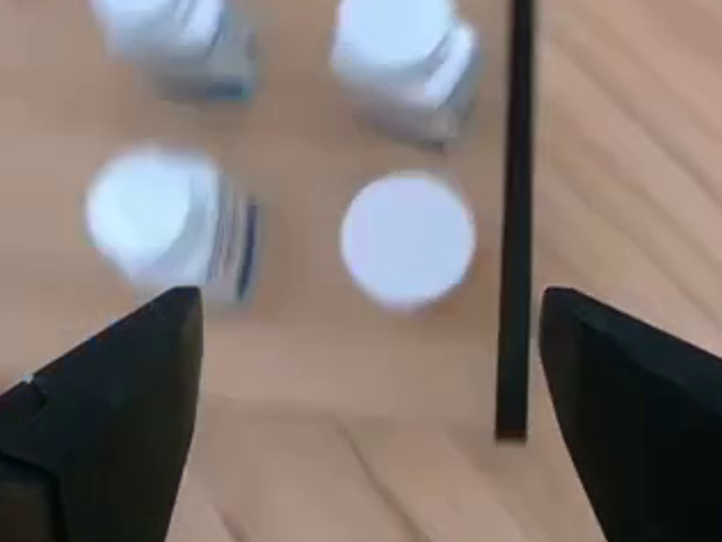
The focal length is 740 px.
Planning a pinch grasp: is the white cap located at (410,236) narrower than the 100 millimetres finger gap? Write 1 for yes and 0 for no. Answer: 1
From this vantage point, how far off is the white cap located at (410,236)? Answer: ~250 millimetres
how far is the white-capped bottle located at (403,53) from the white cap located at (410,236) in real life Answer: ~62 millimetres
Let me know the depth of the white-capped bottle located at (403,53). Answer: ~250 millimetres
